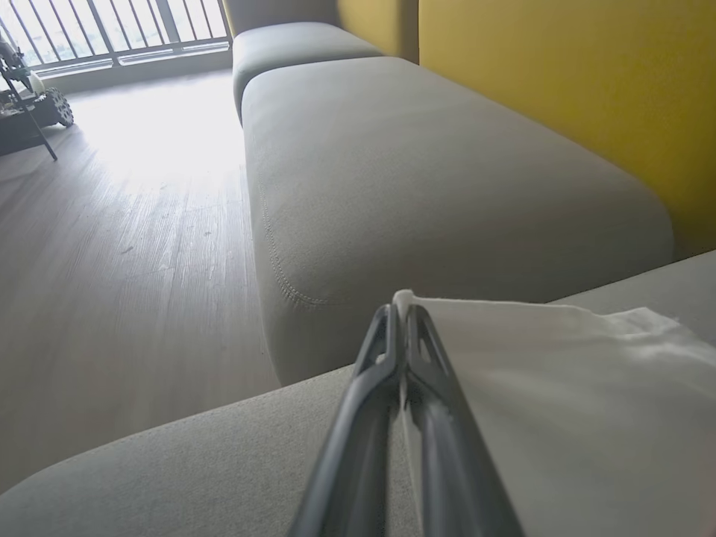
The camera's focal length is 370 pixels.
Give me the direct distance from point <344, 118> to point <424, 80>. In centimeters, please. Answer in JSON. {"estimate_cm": 28.8}
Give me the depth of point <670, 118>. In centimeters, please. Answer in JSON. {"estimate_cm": 46.0}
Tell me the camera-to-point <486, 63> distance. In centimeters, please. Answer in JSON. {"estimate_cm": 84.0}
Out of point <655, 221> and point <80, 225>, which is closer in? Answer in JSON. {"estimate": "point <655, 221>"}
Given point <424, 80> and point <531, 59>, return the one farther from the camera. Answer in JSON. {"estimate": "point <424, 80>"}
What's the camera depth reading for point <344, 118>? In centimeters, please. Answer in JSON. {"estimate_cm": 69.0}
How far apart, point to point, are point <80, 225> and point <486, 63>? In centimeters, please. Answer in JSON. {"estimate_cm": 133.1}
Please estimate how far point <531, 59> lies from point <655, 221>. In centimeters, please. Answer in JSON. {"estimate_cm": 44.0}
